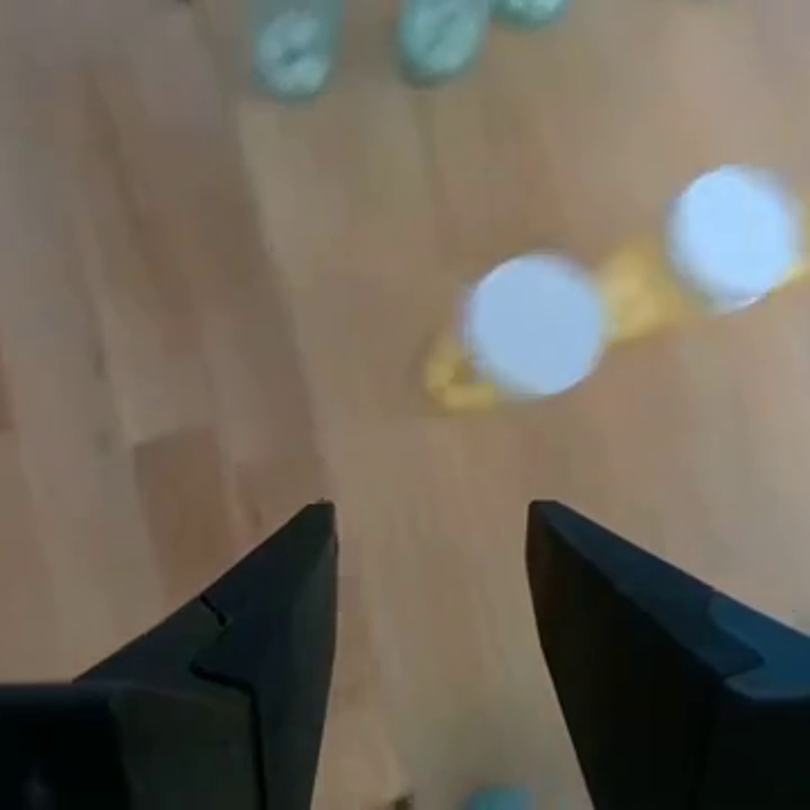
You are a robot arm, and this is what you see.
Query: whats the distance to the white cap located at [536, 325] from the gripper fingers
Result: The gap is 4.5 centimeters.
